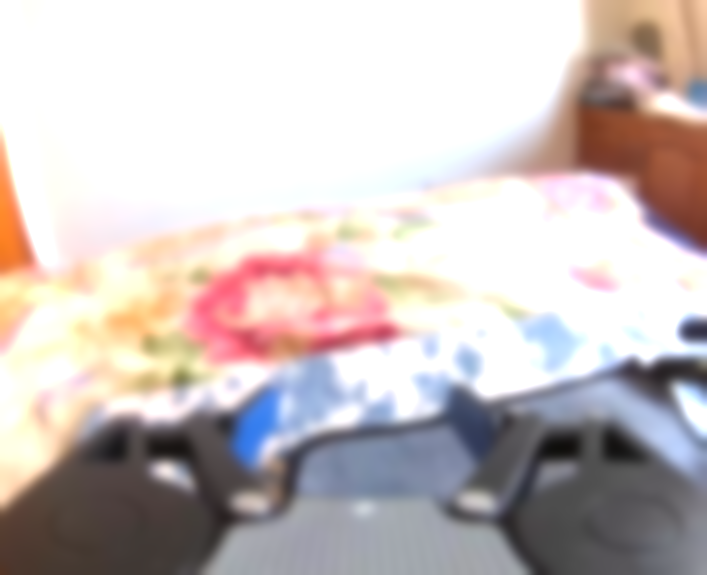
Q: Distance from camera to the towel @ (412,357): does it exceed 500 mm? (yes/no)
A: no
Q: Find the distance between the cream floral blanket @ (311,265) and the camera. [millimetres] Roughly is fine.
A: 540
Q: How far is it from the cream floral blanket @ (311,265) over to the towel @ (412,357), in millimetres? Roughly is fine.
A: 265
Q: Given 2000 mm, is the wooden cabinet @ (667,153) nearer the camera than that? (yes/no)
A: yes
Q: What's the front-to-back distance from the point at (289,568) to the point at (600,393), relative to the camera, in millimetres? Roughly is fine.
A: 195
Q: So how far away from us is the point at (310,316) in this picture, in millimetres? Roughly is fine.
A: 436
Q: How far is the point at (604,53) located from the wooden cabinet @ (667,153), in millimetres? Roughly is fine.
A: 559
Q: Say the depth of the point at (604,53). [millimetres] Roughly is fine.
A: 1109
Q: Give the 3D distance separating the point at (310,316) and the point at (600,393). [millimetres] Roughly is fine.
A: 313
